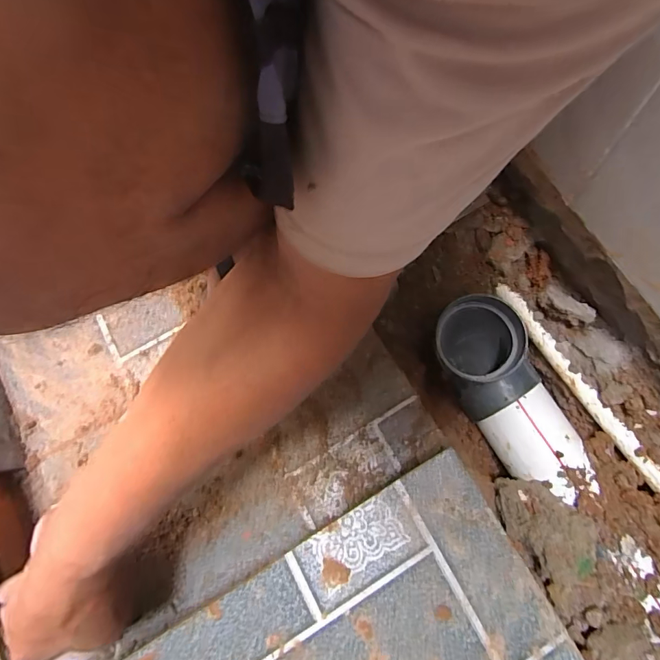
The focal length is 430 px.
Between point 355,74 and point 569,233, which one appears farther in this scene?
point 569,233

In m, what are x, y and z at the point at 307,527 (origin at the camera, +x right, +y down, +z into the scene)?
(-0.020, 0.190, 0.440)

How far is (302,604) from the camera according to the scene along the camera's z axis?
1.154ft

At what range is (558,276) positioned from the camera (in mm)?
471

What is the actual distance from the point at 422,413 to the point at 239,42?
15.18 inches

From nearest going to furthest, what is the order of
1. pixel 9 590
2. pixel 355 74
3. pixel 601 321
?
pixel 355 74
pixel 9 590
pixel 601 321

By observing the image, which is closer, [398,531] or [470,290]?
[398,531]

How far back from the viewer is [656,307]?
13.00 inches

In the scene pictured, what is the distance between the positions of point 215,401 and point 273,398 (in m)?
0.032

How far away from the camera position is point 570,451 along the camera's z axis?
0.439 meters

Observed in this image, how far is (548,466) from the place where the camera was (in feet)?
1.443

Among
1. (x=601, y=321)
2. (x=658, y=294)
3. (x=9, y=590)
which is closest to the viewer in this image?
(x=658, y=294)

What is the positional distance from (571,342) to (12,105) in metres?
0.498

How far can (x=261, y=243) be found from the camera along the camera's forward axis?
0.821ft

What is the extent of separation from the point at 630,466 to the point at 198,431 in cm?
43.6

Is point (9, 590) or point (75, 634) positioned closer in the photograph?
point (75, 634)

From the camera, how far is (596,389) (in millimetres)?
443

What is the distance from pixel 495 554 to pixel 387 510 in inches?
3.49

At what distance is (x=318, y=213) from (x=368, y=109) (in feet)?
0.161

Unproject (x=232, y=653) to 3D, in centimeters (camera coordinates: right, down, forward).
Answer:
(-7.0, 23.9, 35.1)

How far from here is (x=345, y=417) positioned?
456mm

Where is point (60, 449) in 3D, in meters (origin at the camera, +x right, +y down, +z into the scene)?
(-0.275, 0.121, 0.489)

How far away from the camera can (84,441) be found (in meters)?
0.487
